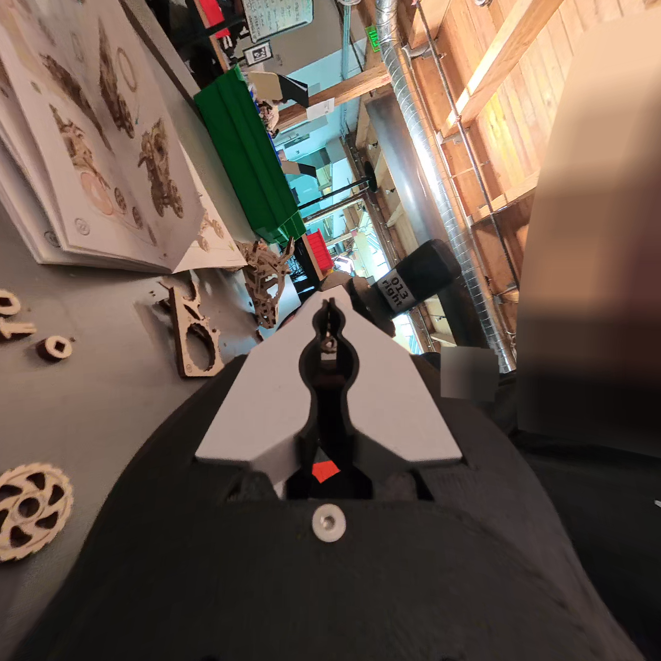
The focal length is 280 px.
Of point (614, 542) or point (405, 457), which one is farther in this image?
point (614, 542)

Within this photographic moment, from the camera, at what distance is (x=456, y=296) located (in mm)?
4415

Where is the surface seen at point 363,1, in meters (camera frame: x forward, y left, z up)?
(4.320, -0.518, 5.119)

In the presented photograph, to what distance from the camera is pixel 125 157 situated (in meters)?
0.167

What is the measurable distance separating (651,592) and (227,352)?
294 millimetres

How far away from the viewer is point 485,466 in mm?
62

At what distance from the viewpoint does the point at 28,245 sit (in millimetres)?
103

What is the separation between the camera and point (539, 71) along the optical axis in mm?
2694

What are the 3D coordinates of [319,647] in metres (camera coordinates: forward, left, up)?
(0.037, 0.001, -0.042)

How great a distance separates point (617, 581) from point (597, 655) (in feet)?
0.650

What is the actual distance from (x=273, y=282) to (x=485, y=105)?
462.6 cm

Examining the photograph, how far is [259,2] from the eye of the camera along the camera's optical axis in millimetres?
1227

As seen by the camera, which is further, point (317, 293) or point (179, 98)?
point (179, 98)

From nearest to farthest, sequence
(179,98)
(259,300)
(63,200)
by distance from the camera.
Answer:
(63,200)
(259,300)
(179,98)

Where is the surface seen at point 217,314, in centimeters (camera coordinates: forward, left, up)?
(23.9, 9.7, 1.4)

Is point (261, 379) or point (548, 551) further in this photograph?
point (261, 379)

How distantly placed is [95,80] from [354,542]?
0.250 meters

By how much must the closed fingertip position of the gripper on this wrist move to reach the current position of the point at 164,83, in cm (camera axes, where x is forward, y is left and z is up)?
(22.3, 22.4, 31.9)

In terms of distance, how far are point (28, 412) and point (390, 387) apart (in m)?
0.108

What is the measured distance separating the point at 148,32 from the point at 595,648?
2.201 feet

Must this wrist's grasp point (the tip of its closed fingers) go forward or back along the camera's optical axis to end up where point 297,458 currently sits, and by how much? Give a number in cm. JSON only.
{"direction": "back", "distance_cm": 8.0}

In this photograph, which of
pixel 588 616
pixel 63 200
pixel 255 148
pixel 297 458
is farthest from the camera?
pixel 255 148

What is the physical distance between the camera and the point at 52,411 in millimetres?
89

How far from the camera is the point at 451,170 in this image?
4.107m

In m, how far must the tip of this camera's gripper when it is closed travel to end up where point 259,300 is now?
0.191

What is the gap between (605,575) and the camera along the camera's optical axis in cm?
15.9

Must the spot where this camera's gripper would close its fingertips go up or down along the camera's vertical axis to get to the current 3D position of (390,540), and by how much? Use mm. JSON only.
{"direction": "down", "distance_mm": 51}
